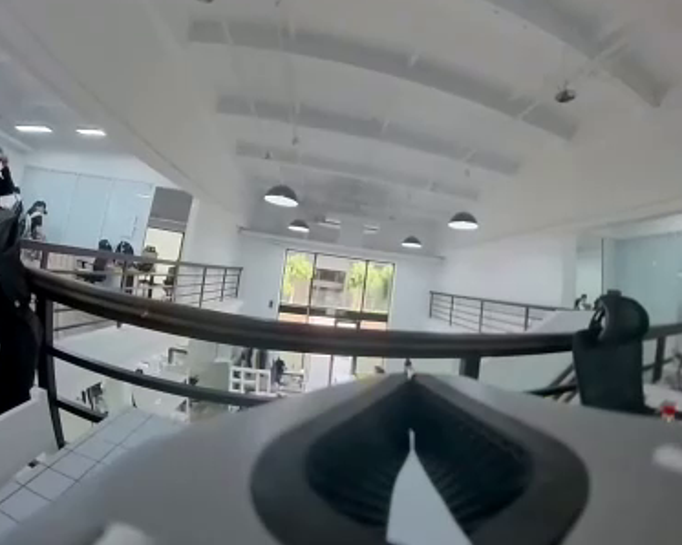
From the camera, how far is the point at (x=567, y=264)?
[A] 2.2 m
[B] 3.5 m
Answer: B
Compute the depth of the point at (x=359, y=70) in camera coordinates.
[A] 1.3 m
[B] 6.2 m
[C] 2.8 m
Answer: C
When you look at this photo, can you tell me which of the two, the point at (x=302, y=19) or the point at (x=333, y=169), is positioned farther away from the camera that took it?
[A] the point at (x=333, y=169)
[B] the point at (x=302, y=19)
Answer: A
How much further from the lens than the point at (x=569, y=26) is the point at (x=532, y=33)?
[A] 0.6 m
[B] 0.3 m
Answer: B
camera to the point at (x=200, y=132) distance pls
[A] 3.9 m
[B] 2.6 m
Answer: A
